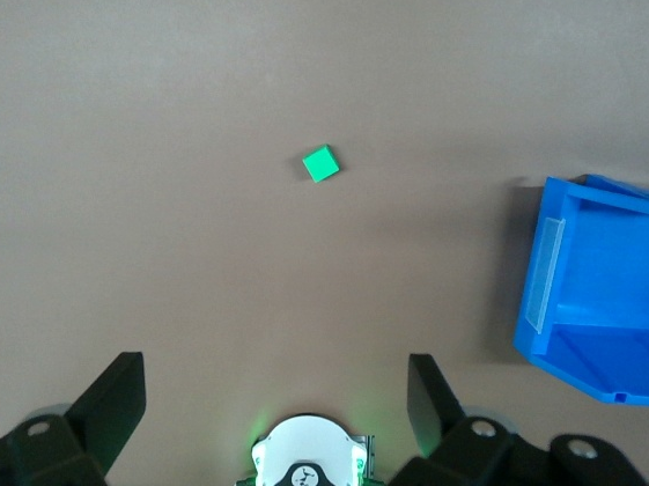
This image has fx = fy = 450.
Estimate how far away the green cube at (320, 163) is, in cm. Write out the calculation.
Physical span: about 3.7 cm
Edges: (314, 151), (328, 176)
Span in the image = sqrt((328 - 314)^2 + (176 - 151)^2) = 29 px
Distance = focal length * physical span / span in the image = 450 * 3.7 / 29 = 57.4 cm
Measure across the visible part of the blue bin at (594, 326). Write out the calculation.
Physical span: about 27.1 cm
Edges: (593, 175), (593, 396)
Span in the image = 396 - 175 = 221 px
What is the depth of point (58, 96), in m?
0.598
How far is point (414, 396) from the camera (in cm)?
14.2
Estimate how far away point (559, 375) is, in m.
0.557
